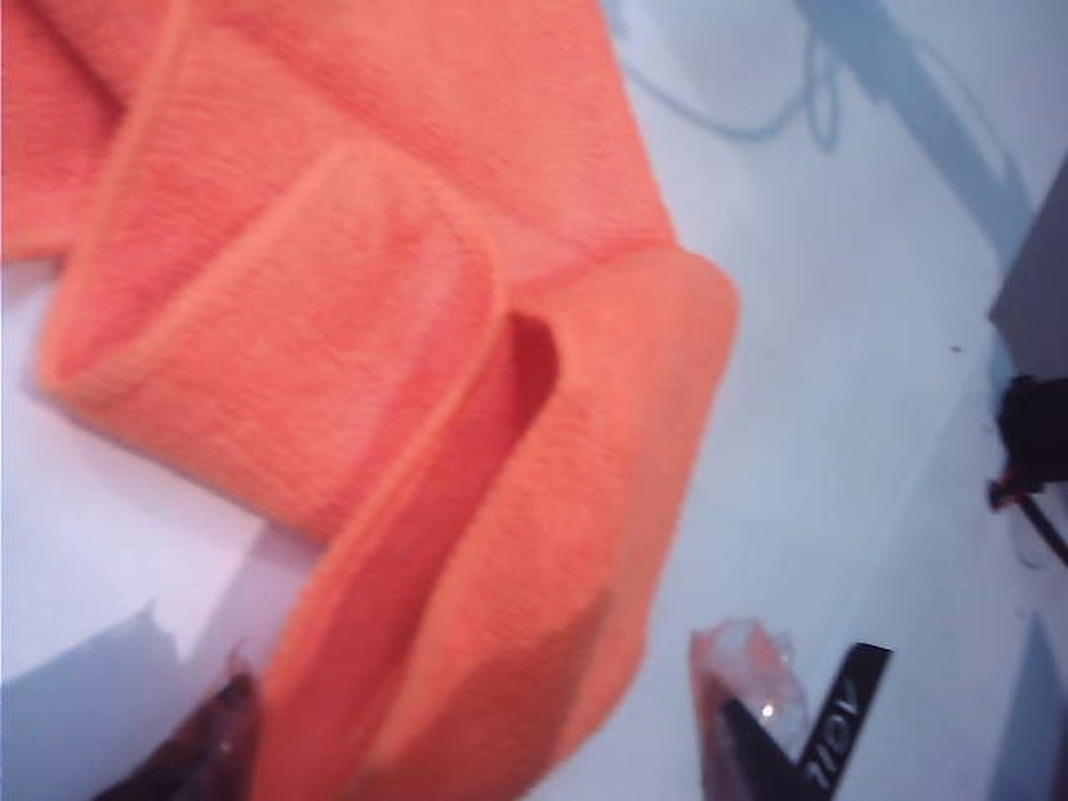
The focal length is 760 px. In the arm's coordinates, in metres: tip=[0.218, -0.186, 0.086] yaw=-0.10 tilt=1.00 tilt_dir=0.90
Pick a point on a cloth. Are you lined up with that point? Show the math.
Cloth: at (379, 287)
Spot straight below the gripper: (391, 692)
Error right in the picture ~ -0.002 m
Error up in the picture ~ 0.067 m
Picture right, in the arm's axes = (cos(yaw), sin(yaw)) = (cos(-0.10), sin(-0.10)) = (0.995, -0.100)
Picture up, in the arm's axes = (-sin(yaw), cos(yaw)) = (0.100, 0.995)
Move = error right * picture right + error up * picture up = -0.002 * (0.995, -0.100) + 0.067 * (0.100, 0.995) = (0.005, 0.067) m
Target = tip + move = (0.218, -0.186) + (0.005, 0.067) = (0.223, -0.119) m
Distance to move = sqrt(0.005**2 + 0.067**2) = 0.067 m
Lined up (within 0.02 m)? 0.067 >= 0.02, so no
